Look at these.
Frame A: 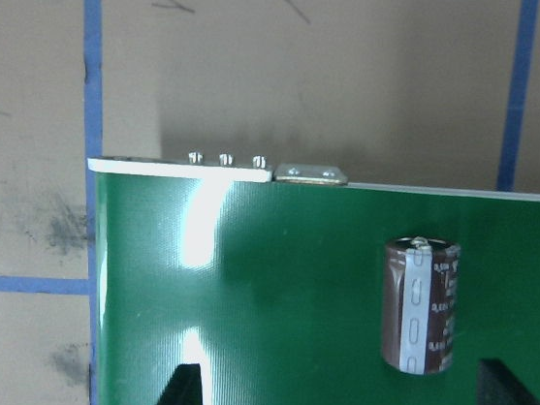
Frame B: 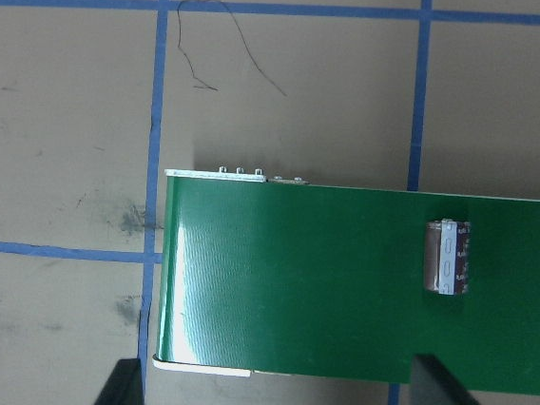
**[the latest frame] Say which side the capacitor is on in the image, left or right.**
right

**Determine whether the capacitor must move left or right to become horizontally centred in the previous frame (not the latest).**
left

